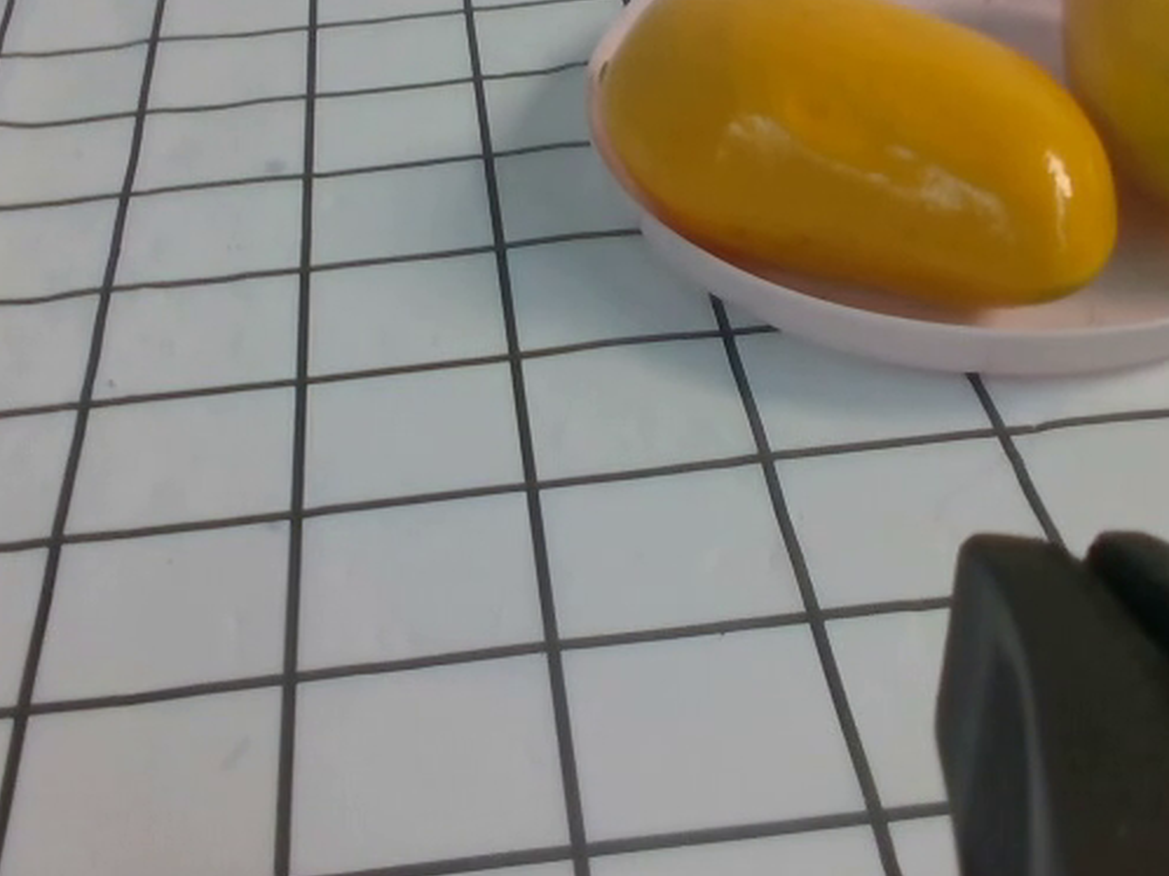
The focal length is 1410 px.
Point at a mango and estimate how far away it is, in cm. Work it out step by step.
Location: (816, 129)
Edges: (602, 79), (1113, 197)
Size in pixels = sqrt((1113 - 602)^2 + (197 - 79)^2) = 524 px
True size: about 11.5 cm
Depth = focal length * true size / size in pixels = 1410 * 11.5 / 524 = 30.9 cm
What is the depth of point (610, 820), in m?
0.23
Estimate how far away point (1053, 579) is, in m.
0.10
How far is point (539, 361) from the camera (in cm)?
31.3
